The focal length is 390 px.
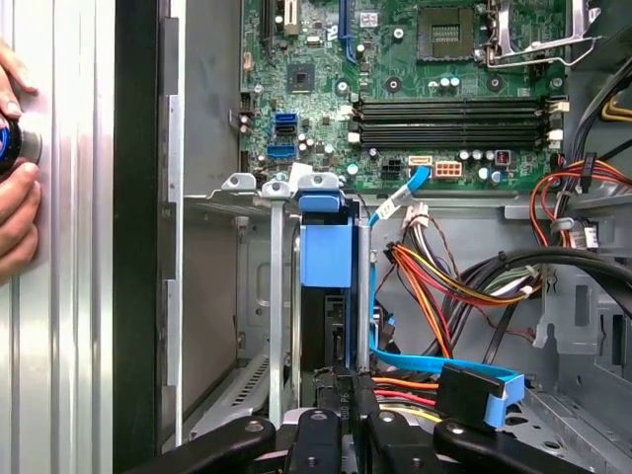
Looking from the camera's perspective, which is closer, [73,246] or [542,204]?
[542,204]

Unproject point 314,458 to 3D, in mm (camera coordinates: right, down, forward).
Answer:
(0, 49, 88)

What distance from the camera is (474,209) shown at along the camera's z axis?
30.8 cm

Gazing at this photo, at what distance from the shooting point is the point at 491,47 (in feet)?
0.962

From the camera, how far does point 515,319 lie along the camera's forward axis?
12.13 inches

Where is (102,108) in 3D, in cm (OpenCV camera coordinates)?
(-19.3, -12.1, 34.9)

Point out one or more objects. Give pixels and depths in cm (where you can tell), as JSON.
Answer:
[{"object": "drive cage", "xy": [286, 297], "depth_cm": 17.8}, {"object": "nearby cables", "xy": [444, 286]}, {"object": "disk", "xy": [326, 255], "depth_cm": 16.8}]

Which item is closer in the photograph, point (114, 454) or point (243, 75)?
point (114, 454)

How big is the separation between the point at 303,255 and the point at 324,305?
0.025m

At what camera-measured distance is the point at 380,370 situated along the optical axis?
0.855 feet

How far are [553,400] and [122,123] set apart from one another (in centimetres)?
32.7

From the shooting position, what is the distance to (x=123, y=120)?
15.9cm

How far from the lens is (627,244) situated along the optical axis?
0.224 metres

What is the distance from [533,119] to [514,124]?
0.045ft

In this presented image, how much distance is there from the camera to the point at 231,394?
0.237m

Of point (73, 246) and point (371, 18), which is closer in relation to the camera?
point (371, 18)

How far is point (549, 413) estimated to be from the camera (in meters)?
0.241

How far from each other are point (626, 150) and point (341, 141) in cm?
21.9
